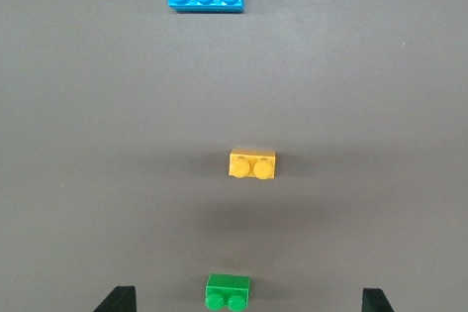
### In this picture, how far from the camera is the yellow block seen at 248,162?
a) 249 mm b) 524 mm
b)

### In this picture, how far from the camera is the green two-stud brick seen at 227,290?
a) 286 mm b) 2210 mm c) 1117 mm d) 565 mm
d)

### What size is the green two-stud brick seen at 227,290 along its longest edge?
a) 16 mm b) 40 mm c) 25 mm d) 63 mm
d)

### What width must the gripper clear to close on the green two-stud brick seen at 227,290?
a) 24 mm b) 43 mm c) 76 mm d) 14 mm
b)

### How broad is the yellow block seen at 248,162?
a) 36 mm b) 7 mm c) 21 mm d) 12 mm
a)

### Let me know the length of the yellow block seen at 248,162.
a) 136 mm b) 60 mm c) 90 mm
b)

